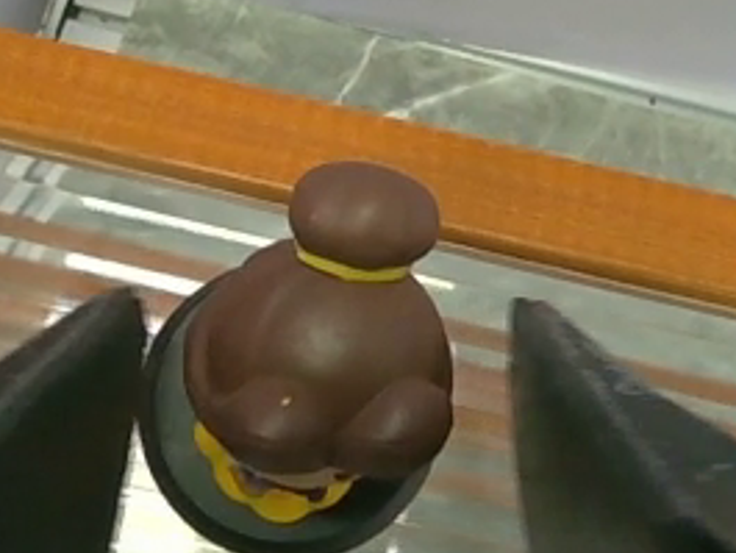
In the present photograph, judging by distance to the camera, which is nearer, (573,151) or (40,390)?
(40,390)

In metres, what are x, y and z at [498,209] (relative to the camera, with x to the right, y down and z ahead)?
(0.022, -0.011, 0.182)

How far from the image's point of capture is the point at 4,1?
0.488m

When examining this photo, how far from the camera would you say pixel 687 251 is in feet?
0.600

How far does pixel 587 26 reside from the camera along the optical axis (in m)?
0.489

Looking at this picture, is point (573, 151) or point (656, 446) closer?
point (656, 446)

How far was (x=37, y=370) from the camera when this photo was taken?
110 millimetres

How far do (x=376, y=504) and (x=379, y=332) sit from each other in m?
0.051

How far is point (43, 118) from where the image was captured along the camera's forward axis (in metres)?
0.181

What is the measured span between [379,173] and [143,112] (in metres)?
0.076

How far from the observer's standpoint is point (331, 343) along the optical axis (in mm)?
119

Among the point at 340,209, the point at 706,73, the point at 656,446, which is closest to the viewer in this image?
the point at 656,446

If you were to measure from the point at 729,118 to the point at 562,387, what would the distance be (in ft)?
1.463

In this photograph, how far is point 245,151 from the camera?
18.2 centimetres

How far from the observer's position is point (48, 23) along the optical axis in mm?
528

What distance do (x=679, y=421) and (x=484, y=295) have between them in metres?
0.088

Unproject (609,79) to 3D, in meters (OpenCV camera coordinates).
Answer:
(0.117, -0.096, 0.520)

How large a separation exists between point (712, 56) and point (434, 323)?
410 millimetres

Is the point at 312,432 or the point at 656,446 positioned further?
the point at 312,432

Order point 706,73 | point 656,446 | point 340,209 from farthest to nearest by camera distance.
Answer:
point 706,73 > point 340,209 > point 656,446

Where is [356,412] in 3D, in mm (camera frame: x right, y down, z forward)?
(-1, 15, 120)

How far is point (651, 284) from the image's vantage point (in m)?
0.182

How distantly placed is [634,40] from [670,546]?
1.474ft
